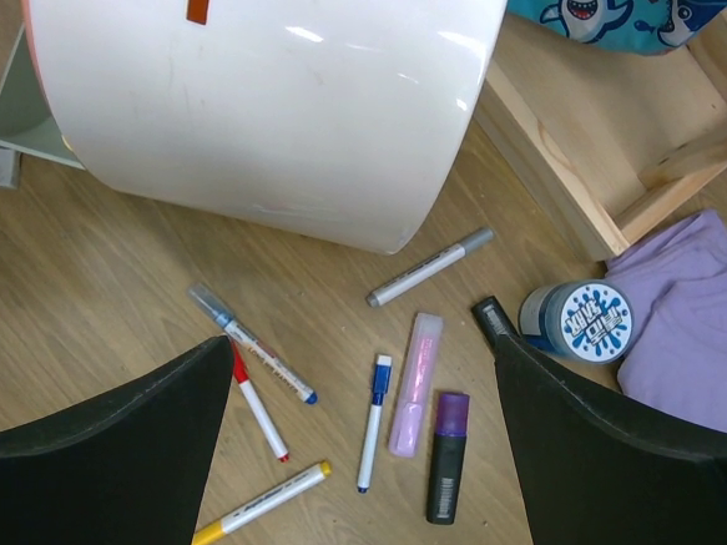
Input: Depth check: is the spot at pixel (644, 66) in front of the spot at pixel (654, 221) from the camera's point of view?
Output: No.
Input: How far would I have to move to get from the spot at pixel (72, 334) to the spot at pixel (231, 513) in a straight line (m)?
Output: 0.186 meters.
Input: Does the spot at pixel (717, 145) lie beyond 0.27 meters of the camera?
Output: Yes.
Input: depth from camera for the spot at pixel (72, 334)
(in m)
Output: 0.385 meters.
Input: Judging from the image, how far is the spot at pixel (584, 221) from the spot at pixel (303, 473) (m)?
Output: 0.305 meters.
